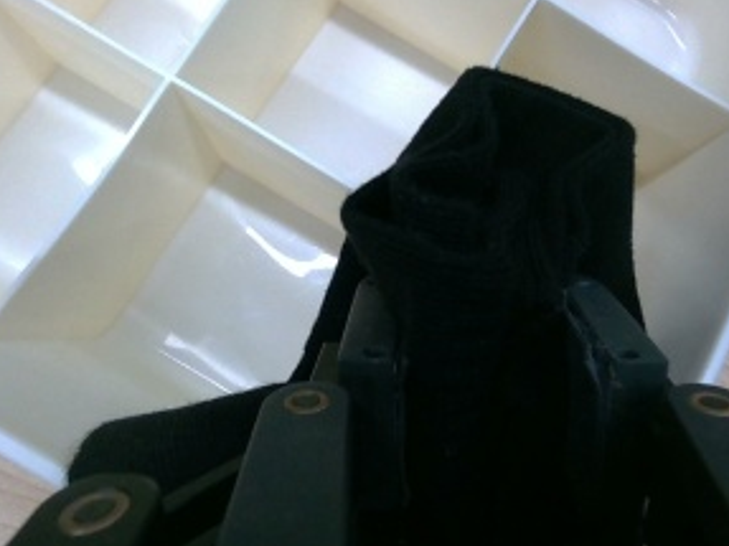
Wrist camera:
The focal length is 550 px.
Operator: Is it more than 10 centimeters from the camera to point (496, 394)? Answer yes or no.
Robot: no
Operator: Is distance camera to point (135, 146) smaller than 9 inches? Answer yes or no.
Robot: yes
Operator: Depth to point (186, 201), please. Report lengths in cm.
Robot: 15.8
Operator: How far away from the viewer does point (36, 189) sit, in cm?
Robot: 16.6
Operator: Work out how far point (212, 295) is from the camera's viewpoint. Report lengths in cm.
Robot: 16.1
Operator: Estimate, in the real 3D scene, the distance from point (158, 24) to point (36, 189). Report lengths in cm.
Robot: 6.0
